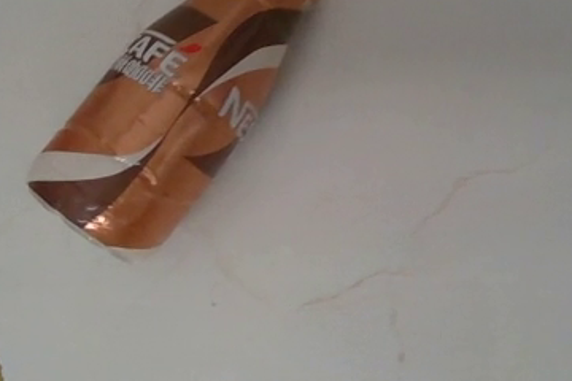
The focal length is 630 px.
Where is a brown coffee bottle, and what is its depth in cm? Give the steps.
Pixel: (186, 115)
Opposite edges: (151, 24), (259, 113)
Size in pixels = √((259 - 151)² + (113 - 24)²) = 140 px
Physical size ≈ 5.3 cm
Depth = focal length × physical size / size in pixels = 630 × 5.3 / 140 = 23.9 cm
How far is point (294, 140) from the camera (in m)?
0.272
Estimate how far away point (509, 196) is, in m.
0.255
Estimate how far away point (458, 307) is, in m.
0.251
